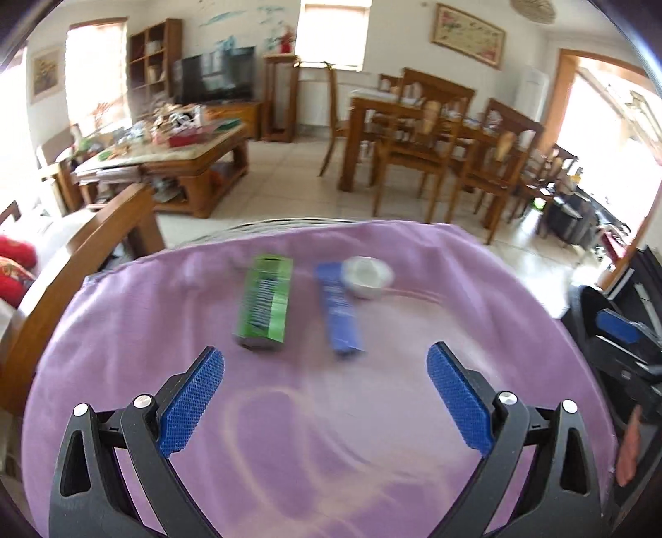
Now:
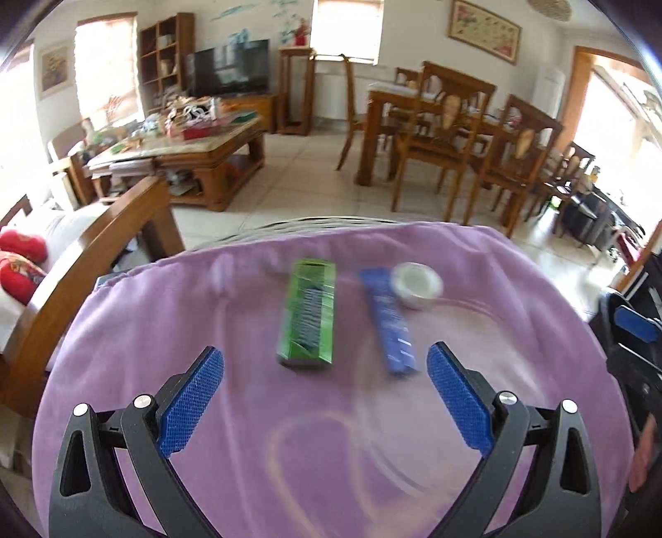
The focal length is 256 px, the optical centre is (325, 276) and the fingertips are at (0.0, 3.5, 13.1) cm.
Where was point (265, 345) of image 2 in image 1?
[227, 329]
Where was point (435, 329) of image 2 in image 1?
[384, 316]
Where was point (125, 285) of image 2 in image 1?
[110, 280]
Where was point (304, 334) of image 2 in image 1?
[260, 318]
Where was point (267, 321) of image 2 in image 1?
[231, 308]
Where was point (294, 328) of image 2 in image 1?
[252, 314]
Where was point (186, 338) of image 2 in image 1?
[161, 324]
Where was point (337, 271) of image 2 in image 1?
[294, 265]
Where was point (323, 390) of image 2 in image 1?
[275, 367]
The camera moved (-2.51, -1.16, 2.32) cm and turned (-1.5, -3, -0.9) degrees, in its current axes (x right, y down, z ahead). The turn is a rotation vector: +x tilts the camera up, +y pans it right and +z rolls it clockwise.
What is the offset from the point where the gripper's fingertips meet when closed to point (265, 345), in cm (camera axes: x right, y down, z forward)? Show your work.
Same point in image 1: (227, 329)
Lens distortion: small
With the camera's turn undone = (227, 329) rotated by (1.5, 3, 0.9) degrees = (242, 320)
Parallax in y = 320 − 345 = -25 px
Pixels from centre = 320 − 276 = 44 px
Depth = (focal length × move down − pixels from centre × move ahead) ÷ parallax = (256 × (-1.16) − 44 × 2.32) ÷ (-25) = (-296.96 − 102.08) ÷ (-25) = -399.04 ÷ (-25) = 16.0 cm
Right of the camera ≈ -4.0 cm
Down from the camera ≈ 4.6 cm
From the fingertips = (right, down, depth) − fingertips = (-4.0, 4.6, 16.0) − (0.0, 3.5, 13.1) = (-4.0, 1.1, 2.9) cm
Between the fingers? no
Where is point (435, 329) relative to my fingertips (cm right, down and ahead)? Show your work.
Same point in image 1: (384, 316)
Lens distortion: too large to triangulate
Estimated depth ≈ 18.0 cm
Right of the camera ≈ 8.4 cm
Down from the camera ≈ 4.1 cm
From the fingertips = (right, down, depth) − fingertips = (8.4, 4.1, 18.0) − (0.0, 3.5, 13.1) = (8.4, 0.6, 4.9) cm
Between the fingers? no
